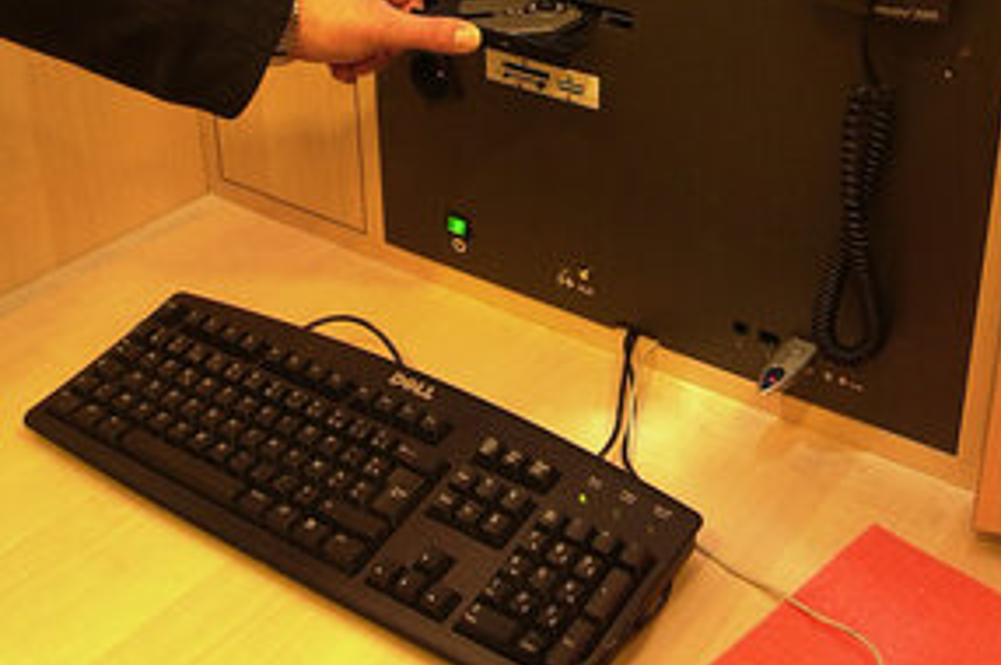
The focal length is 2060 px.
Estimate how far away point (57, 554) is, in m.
1.220
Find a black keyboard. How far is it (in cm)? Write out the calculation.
Position in the image: (383, 491)
Endpoints: (89, 365), (656, 603)
Size in pixels = √((656 - 89)² + (603 - 365)²) = 615 px
Real size ≈ 36.4 cm
Depth = focal length · real size / size in pixels = 2060 · 36.4 / 615 = 121.9 cm
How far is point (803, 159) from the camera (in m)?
1.287
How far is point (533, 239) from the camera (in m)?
1.447
